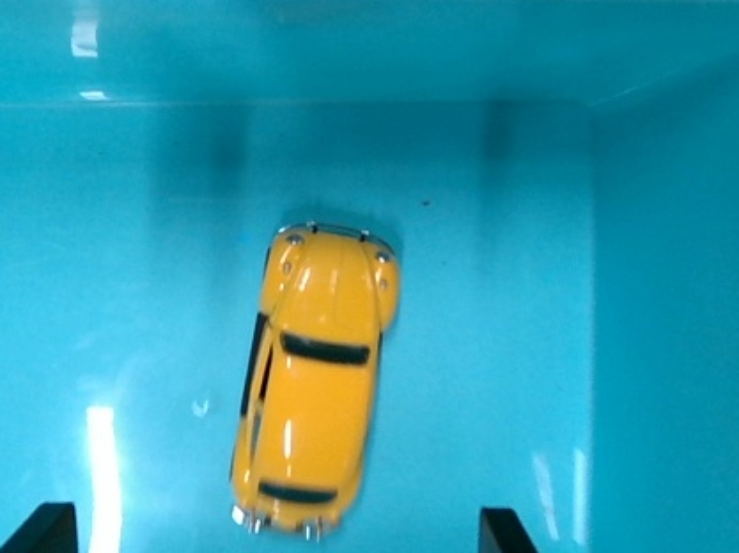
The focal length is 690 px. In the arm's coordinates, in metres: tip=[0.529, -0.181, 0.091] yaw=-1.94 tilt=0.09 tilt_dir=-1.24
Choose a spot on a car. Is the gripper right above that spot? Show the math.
Car: at (314, 376)
Spot straight below the gripper: (283, 439)
Gap right in the picture ~ 0.011 m
Gap up in the picture ~ 0.021 m
Picture right, in the arm's axes = (cos(yaw), sin(yaw)) = (cos(-1.94), sin(-1.94)) = (-0.361, -0.933)
Picture up, in the arm's axes = (-sin(yaw), cos(yaw)) = (0.933, -0.361)
Move = gap right * picture right + gap up * picture up = 0.011 * (-0.361, -0.933) + 0.021 * (0.933, -0.361) = (0.016, -0.018) m
Goal = tip + move = (0.529, -0.181) + (0.016, -0.018) = (0.545, -0.199) m
Length of the move = sqrt(0.016**2 + (-0.018)**2) = 0.024 m
Lined up (within 0.02 m)? 0.024 >= 0.02, so no
